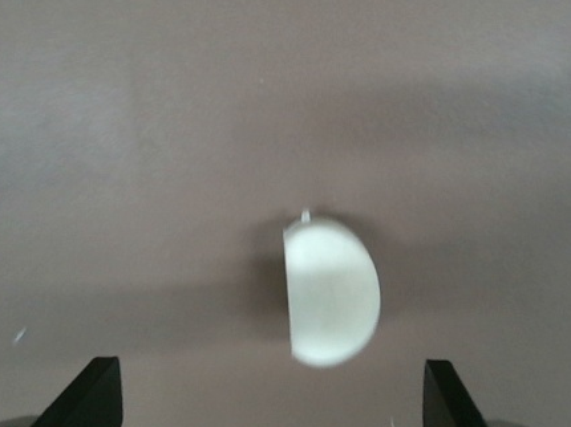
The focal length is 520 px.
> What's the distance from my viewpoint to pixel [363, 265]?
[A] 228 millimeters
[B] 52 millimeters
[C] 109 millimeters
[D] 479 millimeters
A
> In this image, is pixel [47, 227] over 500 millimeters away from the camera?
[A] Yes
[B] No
B
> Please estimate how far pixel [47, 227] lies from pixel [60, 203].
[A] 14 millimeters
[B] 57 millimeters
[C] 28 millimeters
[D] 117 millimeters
A
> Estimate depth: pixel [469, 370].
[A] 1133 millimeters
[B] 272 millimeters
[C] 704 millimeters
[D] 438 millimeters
B
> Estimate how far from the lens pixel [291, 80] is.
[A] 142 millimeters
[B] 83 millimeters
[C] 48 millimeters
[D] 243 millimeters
D
